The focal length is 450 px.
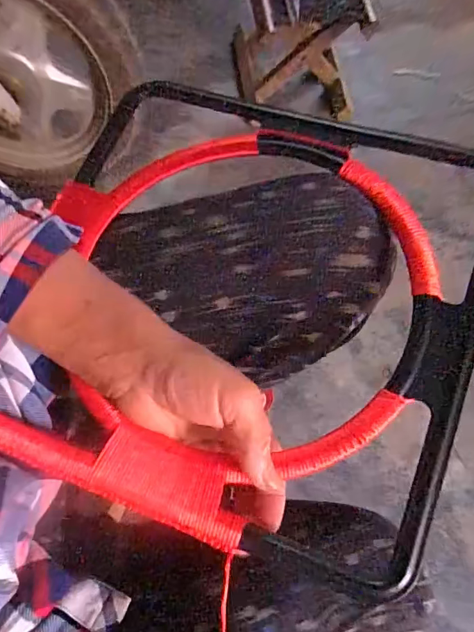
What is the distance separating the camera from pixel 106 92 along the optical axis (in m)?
0.765

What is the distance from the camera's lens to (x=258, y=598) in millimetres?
284

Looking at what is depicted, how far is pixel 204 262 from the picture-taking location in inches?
13.08

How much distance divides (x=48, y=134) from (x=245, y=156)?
23.17 inches

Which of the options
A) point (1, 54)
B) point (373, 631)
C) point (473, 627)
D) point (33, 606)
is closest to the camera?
point (33, 606)

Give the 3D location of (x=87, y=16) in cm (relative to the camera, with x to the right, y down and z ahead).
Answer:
(-20.8, -40.6, 66.2)

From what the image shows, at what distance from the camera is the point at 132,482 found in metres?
0.277

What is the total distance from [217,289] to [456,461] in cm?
56.6

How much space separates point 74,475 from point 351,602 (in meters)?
0.206

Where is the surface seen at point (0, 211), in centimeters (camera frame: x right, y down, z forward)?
(-15.0, -6.4, 28.7)

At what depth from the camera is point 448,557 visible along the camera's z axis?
0.652 m

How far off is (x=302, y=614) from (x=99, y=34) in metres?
0.751

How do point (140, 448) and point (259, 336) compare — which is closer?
point (140, 448)

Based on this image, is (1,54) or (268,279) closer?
(268,279)

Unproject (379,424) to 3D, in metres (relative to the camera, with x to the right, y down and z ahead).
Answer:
(0.091, 0.072, 0.290)

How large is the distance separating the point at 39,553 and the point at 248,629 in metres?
0.142

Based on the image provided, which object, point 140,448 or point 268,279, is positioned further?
point 268,279

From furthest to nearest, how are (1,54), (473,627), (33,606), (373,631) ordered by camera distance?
1. (1,54)
2. (473,627)
3. (373,631)
4. (33,606)

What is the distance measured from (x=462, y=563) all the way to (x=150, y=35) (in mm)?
908

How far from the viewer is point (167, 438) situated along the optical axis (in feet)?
0.948

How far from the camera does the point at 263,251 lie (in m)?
0.331

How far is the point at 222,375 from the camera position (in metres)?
0.263

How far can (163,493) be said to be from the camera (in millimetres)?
275
